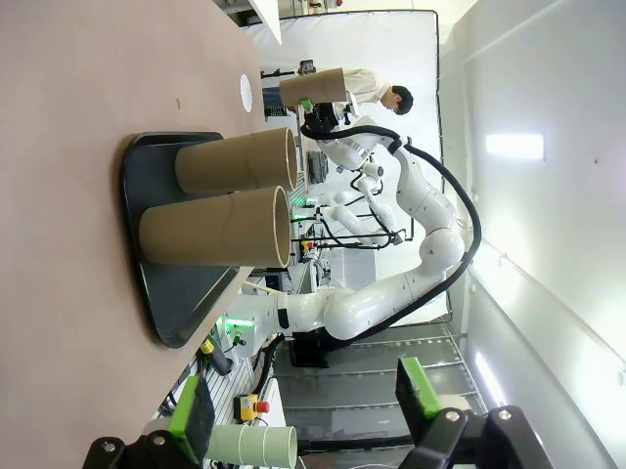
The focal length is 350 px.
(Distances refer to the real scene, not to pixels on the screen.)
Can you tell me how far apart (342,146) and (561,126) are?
2.080 metres

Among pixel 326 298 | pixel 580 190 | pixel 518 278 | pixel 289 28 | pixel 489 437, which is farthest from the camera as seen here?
pixel 289 28

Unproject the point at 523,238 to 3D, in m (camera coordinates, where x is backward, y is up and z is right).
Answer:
(-2.678, 0.032, 1.872)

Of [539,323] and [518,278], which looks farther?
[518,278]

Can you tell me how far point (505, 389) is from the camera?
2767mm

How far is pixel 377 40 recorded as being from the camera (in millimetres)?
3669

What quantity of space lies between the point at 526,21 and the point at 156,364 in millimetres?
3388

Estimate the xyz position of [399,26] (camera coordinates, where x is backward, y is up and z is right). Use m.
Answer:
(-3.602, 2.582, 1.104)

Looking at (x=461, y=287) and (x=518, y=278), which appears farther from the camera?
(x=461, y=287)

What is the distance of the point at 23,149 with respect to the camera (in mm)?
195

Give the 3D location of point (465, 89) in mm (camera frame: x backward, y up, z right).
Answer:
(-3805, 1894, 1949)

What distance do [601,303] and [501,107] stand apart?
2.155 m

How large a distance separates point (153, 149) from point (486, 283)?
370.6cm

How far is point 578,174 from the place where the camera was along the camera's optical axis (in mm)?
1867

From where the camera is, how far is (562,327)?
2.030 metres

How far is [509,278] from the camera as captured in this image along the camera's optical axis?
292.8cm

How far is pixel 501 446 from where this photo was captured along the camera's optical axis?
0.078 m

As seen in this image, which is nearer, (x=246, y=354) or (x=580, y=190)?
(x=246, y=354)

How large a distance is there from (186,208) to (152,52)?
220 mm

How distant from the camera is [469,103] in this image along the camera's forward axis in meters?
3.706

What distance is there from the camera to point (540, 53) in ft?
6.915

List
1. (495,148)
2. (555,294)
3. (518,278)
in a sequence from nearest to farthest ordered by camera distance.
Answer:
(555,294) → (518,278) → (495,148)

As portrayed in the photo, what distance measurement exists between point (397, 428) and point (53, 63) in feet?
10.470
